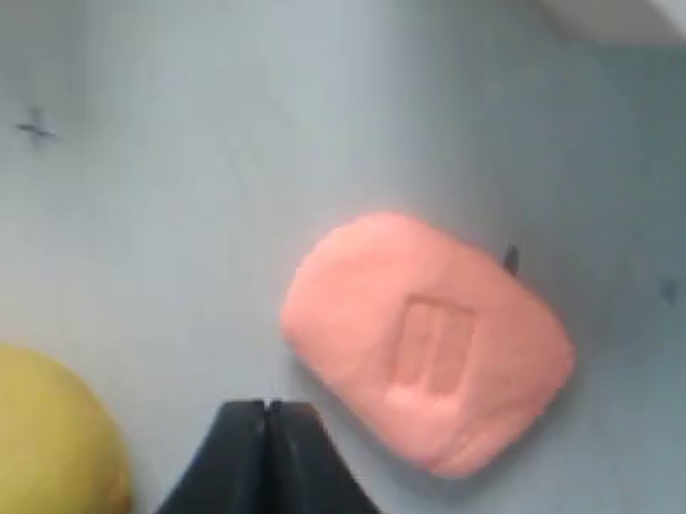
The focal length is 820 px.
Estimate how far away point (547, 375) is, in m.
0.17
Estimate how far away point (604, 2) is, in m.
0.12
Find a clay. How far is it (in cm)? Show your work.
Position in the image: (434, 347)
Opposite edges: (328, 237), (522, 431)
Apparent span = sqrt((522 - 328)**2 + (431 - 237)**2) = 274 px
Actual span ~ 5.6 cm
Depth = focal length * actual span / apparent span = 820 * 5.6 / 274 = 16.8 cm
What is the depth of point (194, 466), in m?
0.10
